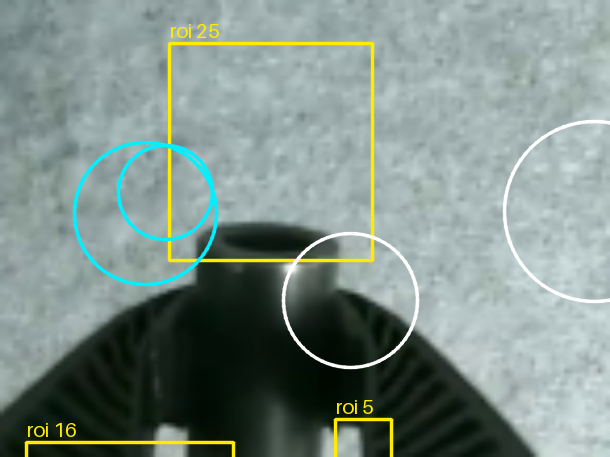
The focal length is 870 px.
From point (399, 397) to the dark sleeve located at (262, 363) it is 0.021 metres.
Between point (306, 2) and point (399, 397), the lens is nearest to point (399, 397).
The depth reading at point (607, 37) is 0.230 metres.
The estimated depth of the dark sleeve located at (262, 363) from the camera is 0.119 metres.
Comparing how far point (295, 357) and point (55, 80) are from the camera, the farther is point (55, 80).
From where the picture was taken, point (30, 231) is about 0.208 metres away.
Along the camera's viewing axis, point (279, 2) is 0.211 metres out.
